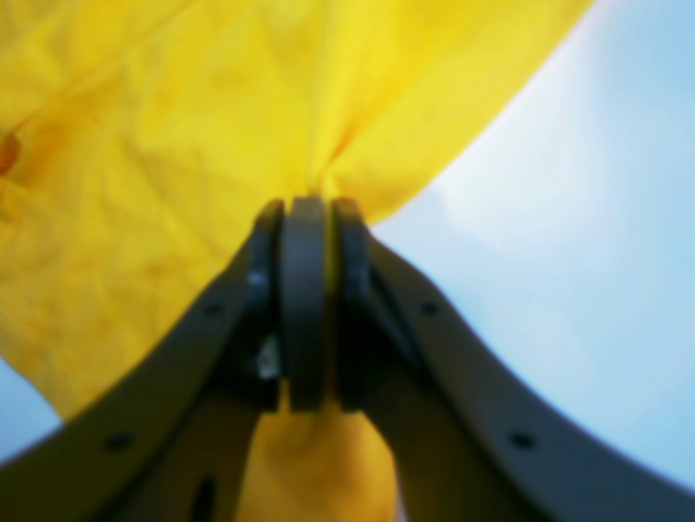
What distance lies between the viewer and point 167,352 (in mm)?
72

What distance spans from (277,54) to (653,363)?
0.431 ft

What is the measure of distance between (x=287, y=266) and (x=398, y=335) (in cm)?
2.4

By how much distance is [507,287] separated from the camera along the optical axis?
0.411 feet

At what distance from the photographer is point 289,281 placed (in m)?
0.090

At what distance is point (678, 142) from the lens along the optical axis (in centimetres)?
10.9

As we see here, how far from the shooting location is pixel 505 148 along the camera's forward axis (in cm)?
12.6

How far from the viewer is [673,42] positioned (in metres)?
0.110

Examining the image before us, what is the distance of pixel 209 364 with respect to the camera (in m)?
0.069

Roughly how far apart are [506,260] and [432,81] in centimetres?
5.1

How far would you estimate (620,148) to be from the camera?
114 millimetres

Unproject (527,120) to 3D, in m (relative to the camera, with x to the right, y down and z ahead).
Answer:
(0.043, -0.034, 0.123)

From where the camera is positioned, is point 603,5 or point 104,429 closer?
point 104,429

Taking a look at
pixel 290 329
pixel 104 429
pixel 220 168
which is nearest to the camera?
pixel 104 429

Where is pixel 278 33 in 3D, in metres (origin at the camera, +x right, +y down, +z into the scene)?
(-0.022, -0.070, 0.154)

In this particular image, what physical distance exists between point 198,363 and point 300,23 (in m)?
0.118

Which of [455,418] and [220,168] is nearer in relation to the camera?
[455,418]

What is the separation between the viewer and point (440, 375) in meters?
0.068

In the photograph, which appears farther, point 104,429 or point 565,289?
point 565,289

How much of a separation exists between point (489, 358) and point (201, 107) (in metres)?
0.129

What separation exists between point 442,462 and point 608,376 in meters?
0.065

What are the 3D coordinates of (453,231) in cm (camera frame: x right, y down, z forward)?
(2.7, -0.8, 13.2)

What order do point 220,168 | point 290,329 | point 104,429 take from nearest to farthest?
point 104,429 < point 290,329 < point 220,168
